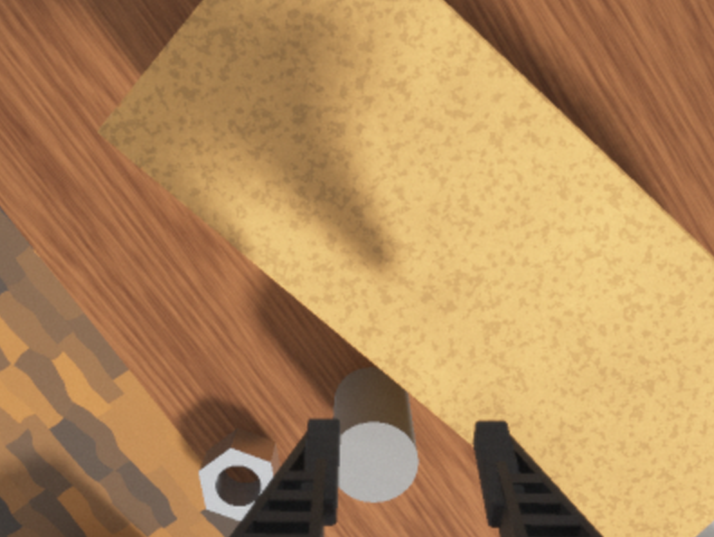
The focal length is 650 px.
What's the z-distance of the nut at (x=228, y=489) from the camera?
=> 24.5 centimetres
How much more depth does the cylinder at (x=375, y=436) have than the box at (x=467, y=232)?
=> 4.6 centimetres
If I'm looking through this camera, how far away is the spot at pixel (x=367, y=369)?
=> 23.6 centimetres
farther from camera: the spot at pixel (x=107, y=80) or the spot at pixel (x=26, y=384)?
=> The spot at pixel (x=26, y=384)
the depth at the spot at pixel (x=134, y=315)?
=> 23.2 centimetres
